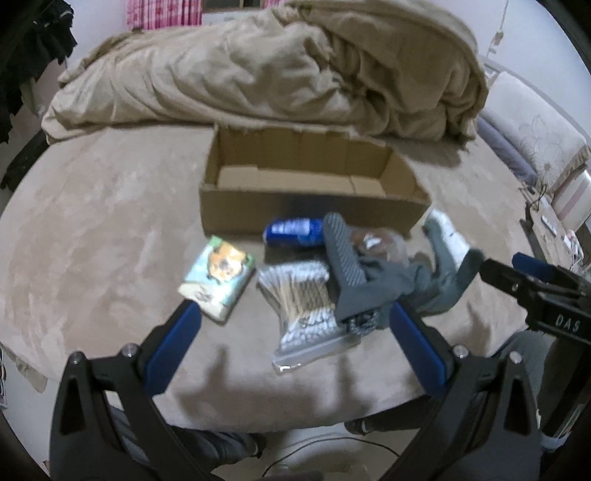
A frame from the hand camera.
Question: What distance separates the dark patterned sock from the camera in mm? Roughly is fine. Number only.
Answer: 184

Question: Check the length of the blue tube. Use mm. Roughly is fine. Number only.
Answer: 51

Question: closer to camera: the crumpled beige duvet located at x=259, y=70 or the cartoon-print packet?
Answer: cartoon-print packet

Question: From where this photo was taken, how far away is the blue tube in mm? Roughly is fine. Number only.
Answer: 191

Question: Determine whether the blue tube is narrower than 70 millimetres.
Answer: yes

